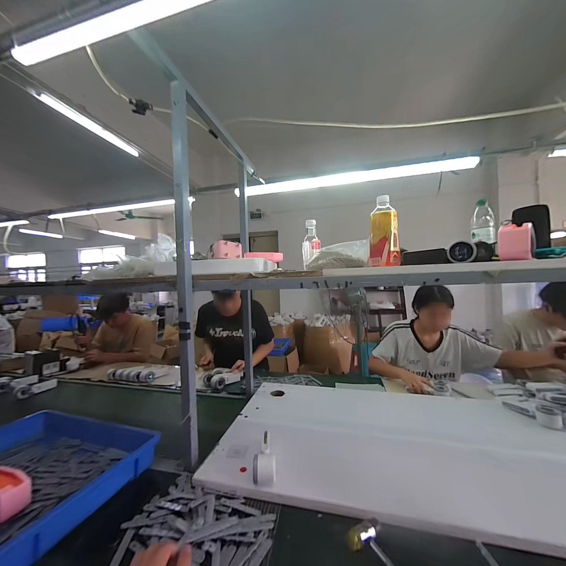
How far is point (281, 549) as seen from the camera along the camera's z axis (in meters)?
0.458

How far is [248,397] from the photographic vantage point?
3.402 feet

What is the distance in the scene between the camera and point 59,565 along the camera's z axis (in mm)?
450

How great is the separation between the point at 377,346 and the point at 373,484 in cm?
82.2

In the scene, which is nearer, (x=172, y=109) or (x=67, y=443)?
(x=172, y=109)

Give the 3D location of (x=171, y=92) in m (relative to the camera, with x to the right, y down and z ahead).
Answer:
(-0.312, -0.531, 0.669)

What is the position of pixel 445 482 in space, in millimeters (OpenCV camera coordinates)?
(382, 468, 563)

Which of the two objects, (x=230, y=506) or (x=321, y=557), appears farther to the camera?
(x=230, y=506)

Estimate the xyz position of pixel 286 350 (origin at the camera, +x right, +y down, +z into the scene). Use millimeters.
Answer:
(42, 747, 2660)

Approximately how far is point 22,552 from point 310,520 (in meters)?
0.531

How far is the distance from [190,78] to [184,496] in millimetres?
1094

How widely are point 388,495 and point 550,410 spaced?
416mm

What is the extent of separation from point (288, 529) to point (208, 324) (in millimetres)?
1285

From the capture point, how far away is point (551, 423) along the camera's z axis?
0.534 metres

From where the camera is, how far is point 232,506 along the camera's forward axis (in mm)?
535

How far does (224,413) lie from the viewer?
1.080 metres

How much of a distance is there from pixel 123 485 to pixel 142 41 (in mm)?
1091

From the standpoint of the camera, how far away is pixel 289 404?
94.2cm

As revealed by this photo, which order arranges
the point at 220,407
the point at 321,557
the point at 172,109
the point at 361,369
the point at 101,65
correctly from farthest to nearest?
the point at 361,369
the point at 220,407
the point at 172,109
the point at 101,65
the point at 321,557

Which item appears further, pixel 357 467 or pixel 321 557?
pixel 357 467

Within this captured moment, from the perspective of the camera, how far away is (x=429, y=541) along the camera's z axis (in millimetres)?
467

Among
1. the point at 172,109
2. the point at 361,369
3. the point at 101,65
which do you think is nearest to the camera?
the point at 101,65

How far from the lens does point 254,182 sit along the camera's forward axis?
1.186m
